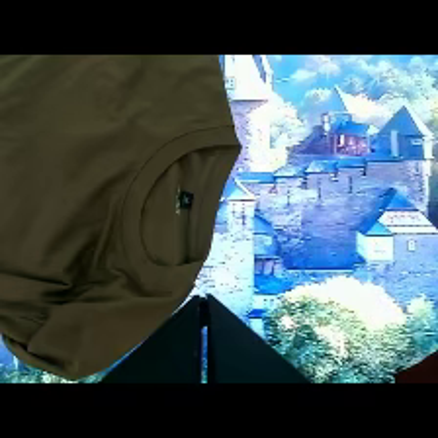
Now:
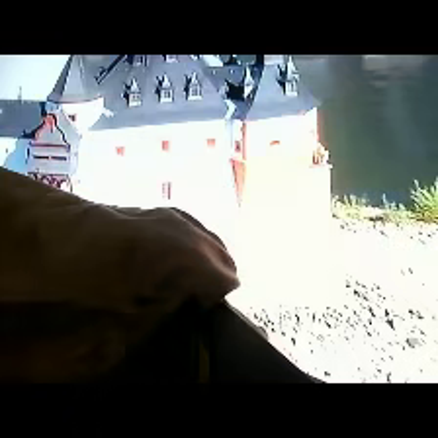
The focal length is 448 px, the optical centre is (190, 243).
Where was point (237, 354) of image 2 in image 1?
on the gripper
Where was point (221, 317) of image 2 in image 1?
on the gripper
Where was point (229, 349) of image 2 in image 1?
on the gripper
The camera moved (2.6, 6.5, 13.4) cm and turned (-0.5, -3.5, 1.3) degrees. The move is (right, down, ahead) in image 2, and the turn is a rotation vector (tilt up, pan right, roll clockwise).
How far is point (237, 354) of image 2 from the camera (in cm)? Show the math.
In image 1: it moves with the camera, so can't triangulate
Estimated depth ≈ 11.7 cm
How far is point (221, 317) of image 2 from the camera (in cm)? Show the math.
In image 1: it moves with the camera, so can't triangulate
Estimated depth ≈ 14.2 cm
